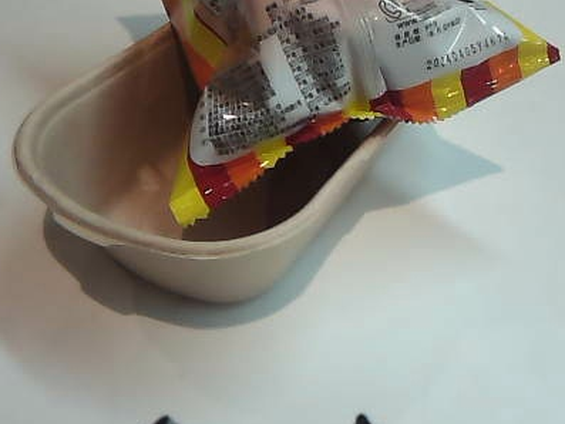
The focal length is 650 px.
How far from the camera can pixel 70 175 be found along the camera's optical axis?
0.788ft

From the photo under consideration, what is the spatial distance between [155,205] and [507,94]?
0.184 metres

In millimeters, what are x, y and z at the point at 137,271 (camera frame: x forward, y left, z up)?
(223, 48, -20)

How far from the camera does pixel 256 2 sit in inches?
7.86

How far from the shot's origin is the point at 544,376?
21.0cm

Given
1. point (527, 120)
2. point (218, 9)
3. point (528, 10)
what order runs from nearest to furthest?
point (218, 9) → point (527, 120) → point (528, 10)

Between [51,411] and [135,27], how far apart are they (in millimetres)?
232

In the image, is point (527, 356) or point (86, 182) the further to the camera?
point (86, 182)

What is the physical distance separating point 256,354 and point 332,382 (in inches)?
1.05

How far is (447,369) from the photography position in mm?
212

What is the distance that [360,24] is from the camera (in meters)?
0.199

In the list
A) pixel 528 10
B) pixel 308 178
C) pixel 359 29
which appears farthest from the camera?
pixel 528 10

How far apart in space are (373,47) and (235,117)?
50 millimetres

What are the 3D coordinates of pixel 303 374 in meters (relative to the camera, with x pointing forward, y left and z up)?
(0.212, -0.007, -0.052)

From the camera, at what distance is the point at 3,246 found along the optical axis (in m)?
0.252

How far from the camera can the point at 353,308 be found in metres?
0.230

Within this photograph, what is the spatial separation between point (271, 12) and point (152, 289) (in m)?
0.106

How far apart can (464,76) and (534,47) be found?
2.7 cm

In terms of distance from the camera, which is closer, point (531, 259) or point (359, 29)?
point (359, 29)

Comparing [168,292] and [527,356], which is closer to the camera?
[527,356]

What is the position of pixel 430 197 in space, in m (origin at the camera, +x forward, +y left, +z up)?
(0.269, -0.062, 0.006)

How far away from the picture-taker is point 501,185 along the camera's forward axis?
0.899 ft

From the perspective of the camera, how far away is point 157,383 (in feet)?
0.692
